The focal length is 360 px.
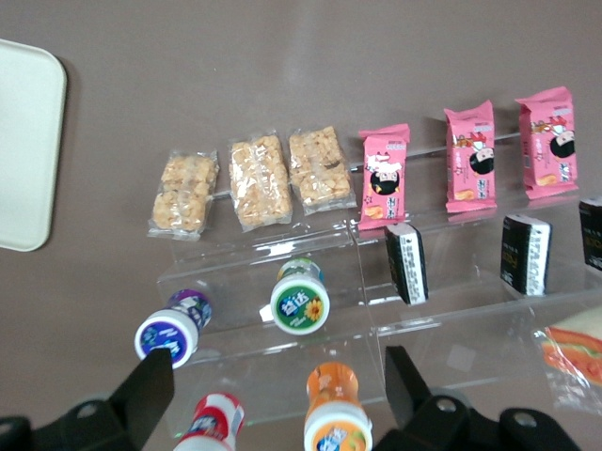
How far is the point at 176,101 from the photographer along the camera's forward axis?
0.468 metres

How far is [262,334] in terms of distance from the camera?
47.7 centimetres

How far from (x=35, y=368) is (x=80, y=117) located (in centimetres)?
36.9

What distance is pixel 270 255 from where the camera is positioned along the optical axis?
1.615 ft

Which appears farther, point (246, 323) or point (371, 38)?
point (246, 323)

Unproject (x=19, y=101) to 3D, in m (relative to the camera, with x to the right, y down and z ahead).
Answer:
(-0.372, -0.162, 0.467)

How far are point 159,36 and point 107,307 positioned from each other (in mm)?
374

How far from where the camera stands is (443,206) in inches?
19.10

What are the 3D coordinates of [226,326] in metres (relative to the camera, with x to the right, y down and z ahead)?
(-0.109, 0.139, 0.502)

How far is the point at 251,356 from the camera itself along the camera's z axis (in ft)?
1.333

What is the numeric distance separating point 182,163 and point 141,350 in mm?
231

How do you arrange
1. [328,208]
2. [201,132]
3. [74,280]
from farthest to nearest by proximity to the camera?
[74,280] > [201,132] > [328,208]

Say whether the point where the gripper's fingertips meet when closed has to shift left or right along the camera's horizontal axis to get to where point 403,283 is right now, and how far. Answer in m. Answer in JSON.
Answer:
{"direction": "right", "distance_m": 0.109}

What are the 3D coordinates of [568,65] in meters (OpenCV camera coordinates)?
(0.337, -0.206, 0.460)

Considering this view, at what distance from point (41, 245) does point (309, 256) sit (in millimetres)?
372

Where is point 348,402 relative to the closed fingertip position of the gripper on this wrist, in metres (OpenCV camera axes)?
(0.046, 0.095, 0.147)

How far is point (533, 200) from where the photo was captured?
0.434m

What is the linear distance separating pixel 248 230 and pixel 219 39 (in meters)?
0.247

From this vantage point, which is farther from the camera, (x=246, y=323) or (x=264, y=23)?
(x=246, y=323)

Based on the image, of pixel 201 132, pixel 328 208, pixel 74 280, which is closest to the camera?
pixel 328 208

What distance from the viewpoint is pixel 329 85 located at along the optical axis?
0.465m

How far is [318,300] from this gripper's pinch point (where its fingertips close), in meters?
0.179

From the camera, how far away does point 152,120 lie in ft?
1.549

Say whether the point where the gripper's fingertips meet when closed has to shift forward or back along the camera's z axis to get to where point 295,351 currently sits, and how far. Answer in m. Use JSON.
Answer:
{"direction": "forward", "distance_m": 0.250}

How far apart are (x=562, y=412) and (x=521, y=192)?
1.116 ft

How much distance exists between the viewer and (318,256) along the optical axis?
19.55 inches

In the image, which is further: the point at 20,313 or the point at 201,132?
the point at 20,313
